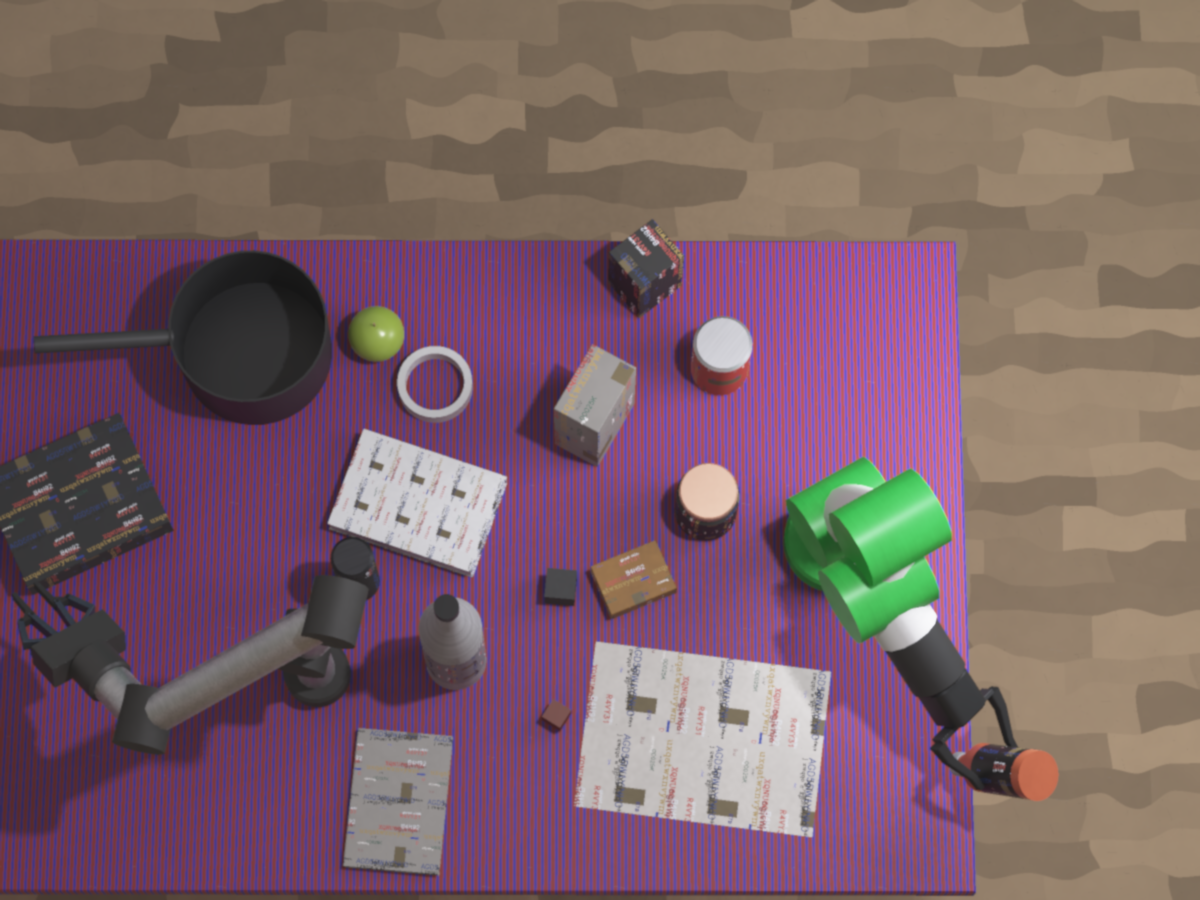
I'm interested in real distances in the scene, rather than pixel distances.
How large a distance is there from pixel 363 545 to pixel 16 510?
17.96 inches

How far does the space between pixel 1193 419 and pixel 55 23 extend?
190.3 cm

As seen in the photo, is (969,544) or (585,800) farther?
(969,544)

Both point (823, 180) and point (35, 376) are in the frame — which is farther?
point (823, 180)

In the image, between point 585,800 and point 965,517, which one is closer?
point 585,800

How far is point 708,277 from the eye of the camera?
4.144 m

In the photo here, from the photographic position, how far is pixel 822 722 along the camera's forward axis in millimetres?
3986

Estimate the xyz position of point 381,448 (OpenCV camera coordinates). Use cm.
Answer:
(-27.7, -0.2, 405.0)

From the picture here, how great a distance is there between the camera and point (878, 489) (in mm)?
3690

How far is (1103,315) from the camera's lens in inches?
195.85

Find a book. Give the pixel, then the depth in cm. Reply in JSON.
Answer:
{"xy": [398, 801], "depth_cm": 394.4}

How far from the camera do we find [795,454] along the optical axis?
4080 millimetres

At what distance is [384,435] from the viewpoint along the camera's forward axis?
4.084 m

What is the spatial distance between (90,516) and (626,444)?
684 millimetres

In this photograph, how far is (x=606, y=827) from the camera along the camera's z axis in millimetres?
3949

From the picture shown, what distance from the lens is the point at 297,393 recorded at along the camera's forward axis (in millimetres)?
4017

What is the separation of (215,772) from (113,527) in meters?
0.333

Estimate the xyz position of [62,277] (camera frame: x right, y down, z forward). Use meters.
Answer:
(-0.697, -0.224, 4.140)
